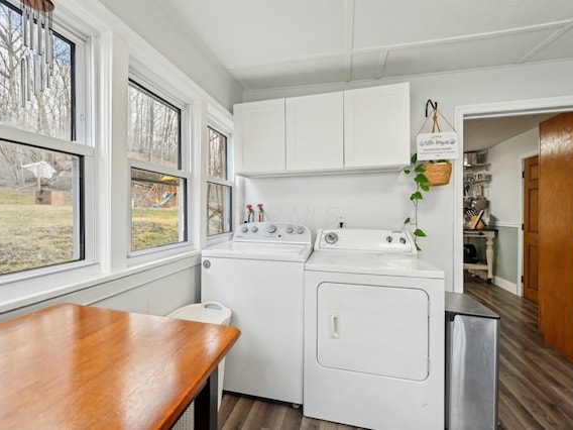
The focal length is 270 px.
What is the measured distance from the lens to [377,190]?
244 cm

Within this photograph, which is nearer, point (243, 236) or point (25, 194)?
point (25, 194)

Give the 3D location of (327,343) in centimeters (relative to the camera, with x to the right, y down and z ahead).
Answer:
(24, 76, 160)

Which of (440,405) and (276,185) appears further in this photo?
(276,185)

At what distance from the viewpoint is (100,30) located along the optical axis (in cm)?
117

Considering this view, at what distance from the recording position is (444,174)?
2.14m

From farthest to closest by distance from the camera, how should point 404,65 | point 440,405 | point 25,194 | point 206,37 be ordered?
point 404,65 > point 206,37 > point 440,405 > point 25,194

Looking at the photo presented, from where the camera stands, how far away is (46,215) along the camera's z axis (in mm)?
1047

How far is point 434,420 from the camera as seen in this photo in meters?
1.49

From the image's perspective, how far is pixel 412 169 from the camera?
2.40 m

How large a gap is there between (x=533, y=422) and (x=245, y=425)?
170 centimetres

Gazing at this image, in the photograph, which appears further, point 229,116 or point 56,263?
point 229,116

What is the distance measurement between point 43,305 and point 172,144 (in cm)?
120

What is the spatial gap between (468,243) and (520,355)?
2939 millimetres

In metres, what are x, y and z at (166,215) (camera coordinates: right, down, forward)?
(-0.80, 0.00, 1.76)

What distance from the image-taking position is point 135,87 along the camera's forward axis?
149 cm

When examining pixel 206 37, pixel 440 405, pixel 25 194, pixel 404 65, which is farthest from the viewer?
pixel 404 65

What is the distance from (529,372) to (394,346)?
1492 mm

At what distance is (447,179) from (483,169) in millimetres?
3548

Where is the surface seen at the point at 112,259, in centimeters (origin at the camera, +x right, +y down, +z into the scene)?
(-82, 21, 122)

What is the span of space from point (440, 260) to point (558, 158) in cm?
145

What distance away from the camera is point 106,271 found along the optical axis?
1.21 metres

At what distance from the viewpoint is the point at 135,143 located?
58.7 inches
